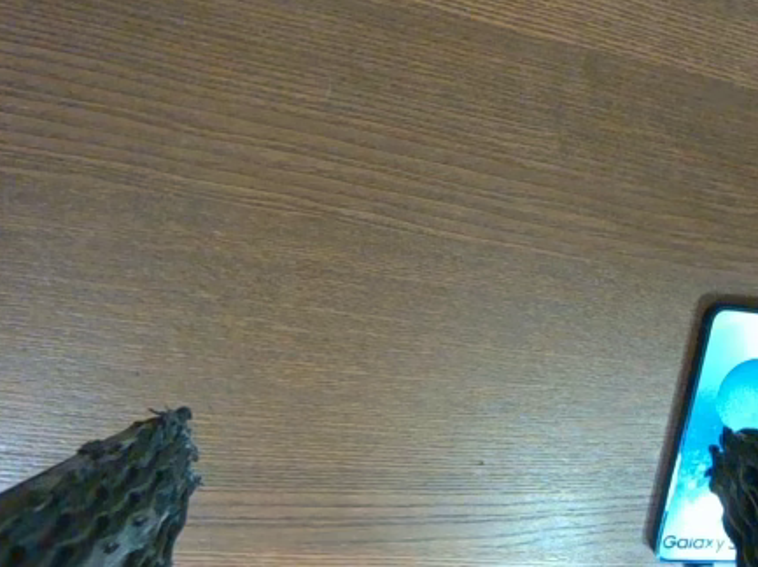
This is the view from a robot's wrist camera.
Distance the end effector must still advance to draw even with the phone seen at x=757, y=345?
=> 19.4cm
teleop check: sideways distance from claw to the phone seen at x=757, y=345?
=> right by 16.6cm
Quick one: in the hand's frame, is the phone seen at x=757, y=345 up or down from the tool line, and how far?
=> down by 11.6cm
